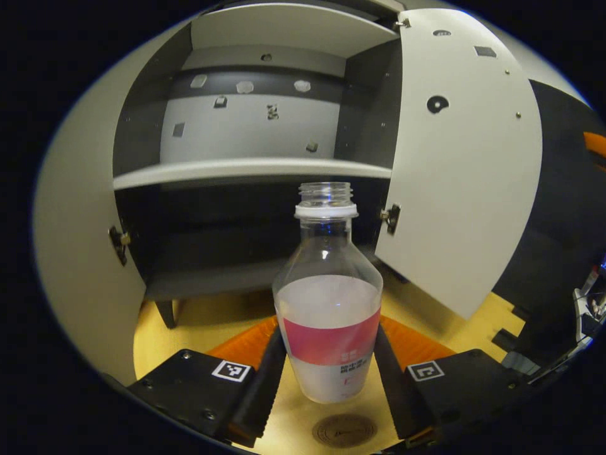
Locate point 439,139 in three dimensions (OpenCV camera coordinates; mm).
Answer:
(191, -148, 218)

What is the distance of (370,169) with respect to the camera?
0.300 metres

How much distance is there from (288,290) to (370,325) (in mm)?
47

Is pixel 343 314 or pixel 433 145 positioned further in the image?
pixel 433 145

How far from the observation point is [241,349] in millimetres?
91

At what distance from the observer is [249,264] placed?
1.016 feet

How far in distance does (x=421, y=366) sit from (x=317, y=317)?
5.6 cm

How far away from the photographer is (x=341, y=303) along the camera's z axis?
8.4 cm

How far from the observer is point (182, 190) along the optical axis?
0.407 m

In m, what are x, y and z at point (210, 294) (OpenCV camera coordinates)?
(-0.131, 0.103, 0.245)

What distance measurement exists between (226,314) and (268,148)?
451 millimetres

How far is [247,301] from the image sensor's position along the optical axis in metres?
0.364

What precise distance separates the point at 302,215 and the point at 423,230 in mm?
247

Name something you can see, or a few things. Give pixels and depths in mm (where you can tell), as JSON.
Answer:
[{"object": "tabletop", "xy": [178, 328], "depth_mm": 273}, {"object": "coaster", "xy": [344, 431]}, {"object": "bottle", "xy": [328, 304], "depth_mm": 84}, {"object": "cabinet", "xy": [254, 170], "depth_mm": 236}]

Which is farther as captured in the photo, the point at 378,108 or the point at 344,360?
the point at 378,108

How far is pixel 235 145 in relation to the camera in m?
0.463

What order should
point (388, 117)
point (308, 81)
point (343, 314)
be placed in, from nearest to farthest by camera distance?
1. point (343, 314)
2. point (388, 117)
3. point (308, 81)

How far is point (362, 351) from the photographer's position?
8.8cm
